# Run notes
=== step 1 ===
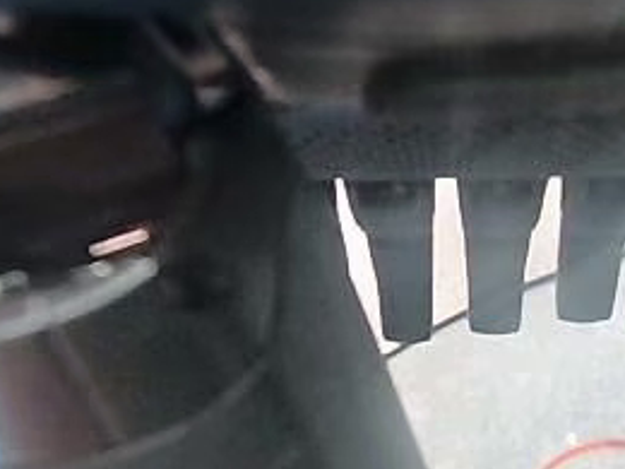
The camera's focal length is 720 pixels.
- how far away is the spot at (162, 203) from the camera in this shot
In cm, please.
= 5.7
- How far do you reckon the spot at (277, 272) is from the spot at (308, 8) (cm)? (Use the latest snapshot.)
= 1.9
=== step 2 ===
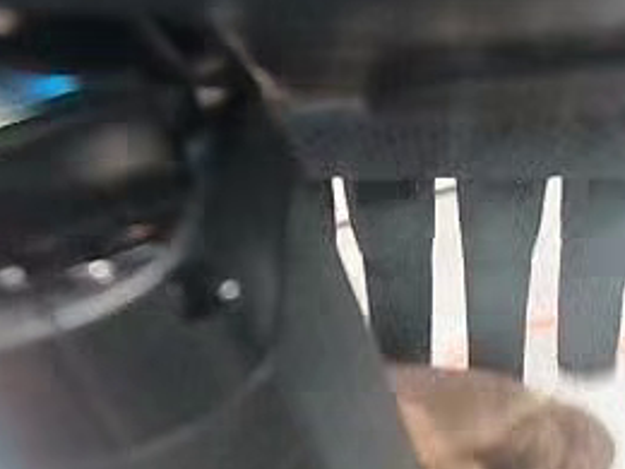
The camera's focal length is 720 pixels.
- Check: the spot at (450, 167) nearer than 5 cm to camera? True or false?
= False
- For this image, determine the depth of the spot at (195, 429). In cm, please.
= 5.6
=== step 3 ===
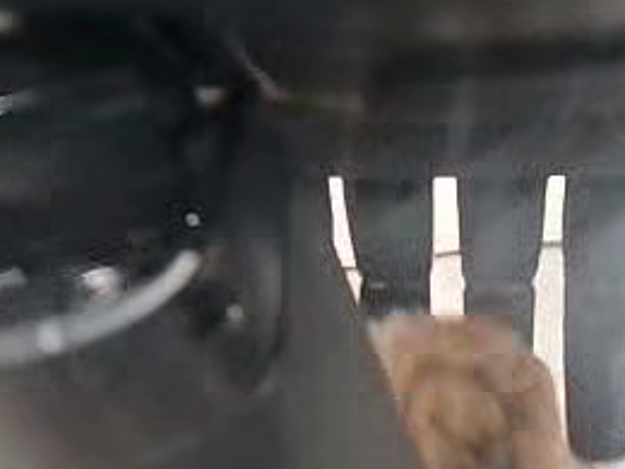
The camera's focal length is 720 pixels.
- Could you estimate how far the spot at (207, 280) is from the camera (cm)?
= 5.5
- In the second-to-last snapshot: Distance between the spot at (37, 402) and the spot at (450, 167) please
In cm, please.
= 4.1
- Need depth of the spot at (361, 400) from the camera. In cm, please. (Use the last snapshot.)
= 6.8
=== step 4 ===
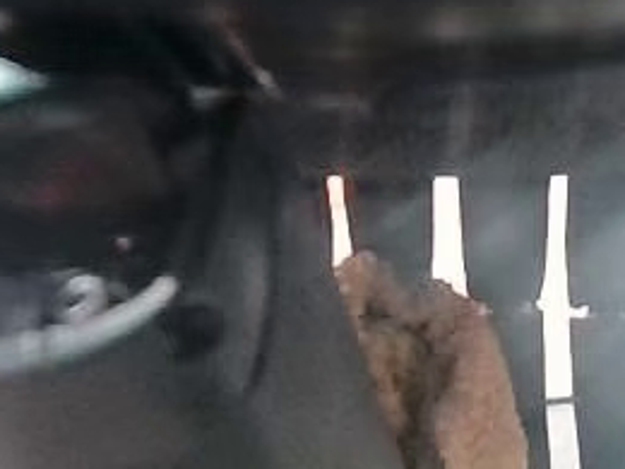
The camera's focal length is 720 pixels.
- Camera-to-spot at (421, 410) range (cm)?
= 9.0
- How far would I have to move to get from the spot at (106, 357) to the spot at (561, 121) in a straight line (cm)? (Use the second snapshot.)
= 4.2
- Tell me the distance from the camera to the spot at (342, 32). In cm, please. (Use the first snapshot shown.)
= 5.6
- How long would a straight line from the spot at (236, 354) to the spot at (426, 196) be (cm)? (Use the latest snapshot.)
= 5.5
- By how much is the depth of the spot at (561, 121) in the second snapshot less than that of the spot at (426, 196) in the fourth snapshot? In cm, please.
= 4.1
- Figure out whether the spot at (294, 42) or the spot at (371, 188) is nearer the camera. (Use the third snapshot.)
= spot at (294, 42)
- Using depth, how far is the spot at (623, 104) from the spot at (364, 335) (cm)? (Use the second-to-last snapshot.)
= 3.2
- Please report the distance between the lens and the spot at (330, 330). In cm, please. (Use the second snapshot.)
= 6.5
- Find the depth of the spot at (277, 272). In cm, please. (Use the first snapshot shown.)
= 5.9
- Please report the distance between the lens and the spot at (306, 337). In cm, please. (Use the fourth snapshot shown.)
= 6.2
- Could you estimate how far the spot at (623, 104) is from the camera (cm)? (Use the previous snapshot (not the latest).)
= 6.0
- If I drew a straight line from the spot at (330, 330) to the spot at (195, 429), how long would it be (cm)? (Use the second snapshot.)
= 1.5
